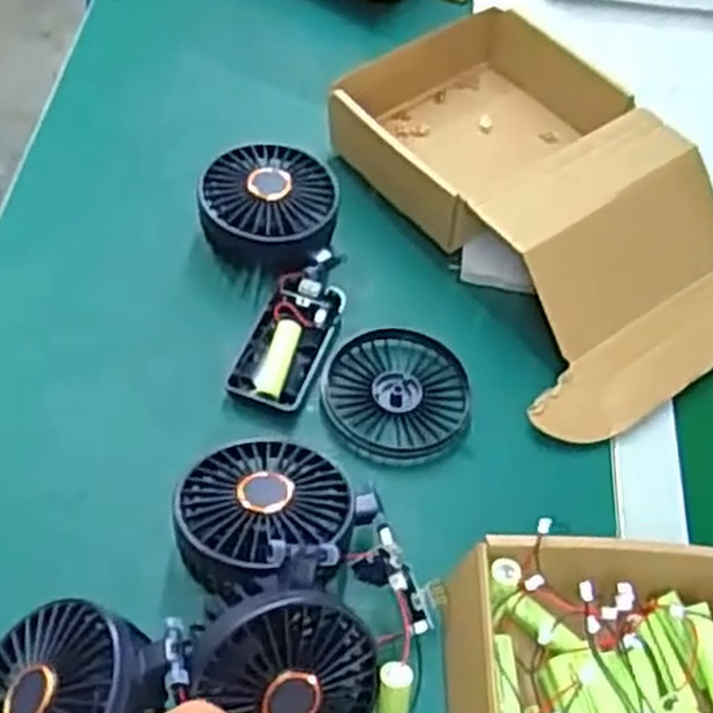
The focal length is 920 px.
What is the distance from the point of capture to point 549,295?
1.837ft

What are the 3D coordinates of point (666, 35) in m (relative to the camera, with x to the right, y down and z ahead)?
(0.257, -0.265, 0.770)

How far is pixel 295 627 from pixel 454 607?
3.52 inches

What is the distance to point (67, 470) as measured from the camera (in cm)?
51.1

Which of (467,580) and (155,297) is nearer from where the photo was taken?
(467,580)

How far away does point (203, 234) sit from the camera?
1.949 feet

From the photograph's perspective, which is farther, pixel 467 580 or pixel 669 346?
pixel 669 346

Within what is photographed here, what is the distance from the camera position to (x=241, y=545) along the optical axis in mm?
437

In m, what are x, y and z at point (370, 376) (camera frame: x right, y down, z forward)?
(0.008, 0.012, 0.551)

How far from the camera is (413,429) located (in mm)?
533

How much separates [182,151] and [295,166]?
96 millimetres

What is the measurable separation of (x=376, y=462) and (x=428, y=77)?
1.025 ft

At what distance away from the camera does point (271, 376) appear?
0.54m

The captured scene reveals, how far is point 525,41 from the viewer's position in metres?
0.68

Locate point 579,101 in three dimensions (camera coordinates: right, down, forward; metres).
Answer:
(0.164, -0.187, 0.683)

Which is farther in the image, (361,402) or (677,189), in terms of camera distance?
(677,189)

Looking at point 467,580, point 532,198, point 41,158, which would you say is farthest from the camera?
point 41,158

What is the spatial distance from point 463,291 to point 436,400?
0.09m

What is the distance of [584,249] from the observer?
1.854 ft

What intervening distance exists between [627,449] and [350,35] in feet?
1.30

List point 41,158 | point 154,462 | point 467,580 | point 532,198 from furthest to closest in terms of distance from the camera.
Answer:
point 41,158, point 532,198, point 154,462, point 467,580

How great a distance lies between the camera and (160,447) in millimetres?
513

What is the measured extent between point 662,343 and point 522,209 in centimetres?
12.1
